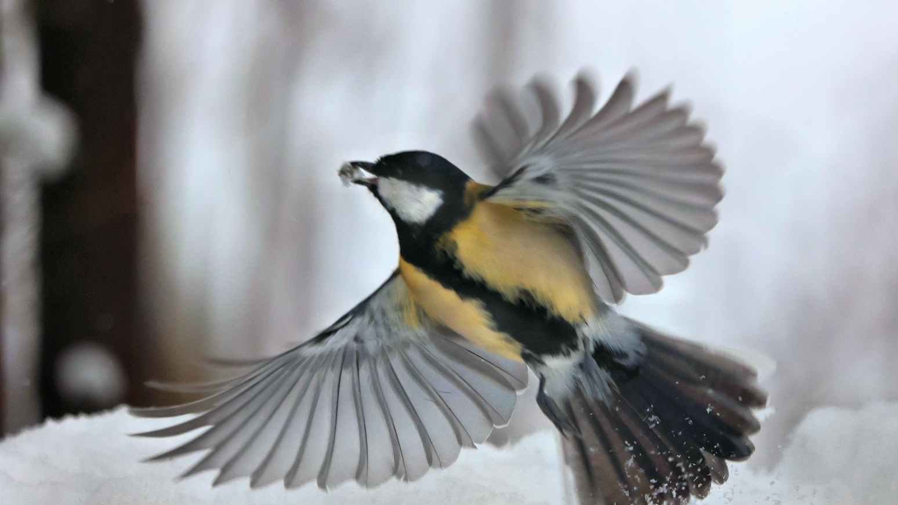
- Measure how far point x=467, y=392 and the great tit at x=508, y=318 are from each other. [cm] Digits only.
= 3.3
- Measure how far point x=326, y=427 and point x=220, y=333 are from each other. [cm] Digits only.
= 8.1
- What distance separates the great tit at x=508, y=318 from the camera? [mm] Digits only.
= 254
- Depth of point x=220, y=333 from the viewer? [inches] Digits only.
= 12.6
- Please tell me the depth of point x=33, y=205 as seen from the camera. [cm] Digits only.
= 32.9
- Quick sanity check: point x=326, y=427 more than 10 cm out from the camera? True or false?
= True.
